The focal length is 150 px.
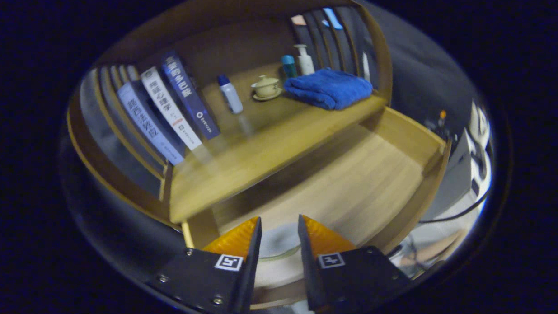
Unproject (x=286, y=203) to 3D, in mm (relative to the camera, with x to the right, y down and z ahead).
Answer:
(15, 109, 289)

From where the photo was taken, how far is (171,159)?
0.866 feet

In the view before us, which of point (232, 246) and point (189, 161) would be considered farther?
point (189, 161)

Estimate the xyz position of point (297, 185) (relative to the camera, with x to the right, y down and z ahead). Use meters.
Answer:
(0.040, 0.072, 0.313)

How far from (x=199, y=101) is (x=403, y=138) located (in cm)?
49.1

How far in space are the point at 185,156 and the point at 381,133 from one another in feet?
1.681

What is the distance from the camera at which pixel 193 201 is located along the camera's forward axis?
18.7 centimetres

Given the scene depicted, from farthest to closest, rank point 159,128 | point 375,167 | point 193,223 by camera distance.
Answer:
point 375,167 → point 159,128 → point 193,223

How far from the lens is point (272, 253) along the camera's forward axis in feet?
0.712

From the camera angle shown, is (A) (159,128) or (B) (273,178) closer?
(A) (159,128)

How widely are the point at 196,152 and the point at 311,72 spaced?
1.439ft

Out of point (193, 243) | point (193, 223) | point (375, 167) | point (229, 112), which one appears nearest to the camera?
point (193, 243)

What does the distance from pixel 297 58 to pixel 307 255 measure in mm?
573

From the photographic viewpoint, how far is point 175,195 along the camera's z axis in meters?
0.205

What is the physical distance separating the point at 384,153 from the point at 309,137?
238 millimetres

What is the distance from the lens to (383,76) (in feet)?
0.772

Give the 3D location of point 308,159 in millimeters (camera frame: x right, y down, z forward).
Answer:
(72, 6, 359)

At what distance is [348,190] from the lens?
10.82 inches

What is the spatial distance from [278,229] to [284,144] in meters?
0.183

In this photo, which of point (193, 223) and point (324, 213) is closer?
point (193, 223)

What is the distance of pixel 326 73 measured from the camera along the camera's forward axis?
0.339 m

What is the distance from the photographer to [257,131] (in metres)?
0.283

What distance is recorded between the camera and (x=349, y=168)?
1.022 feet
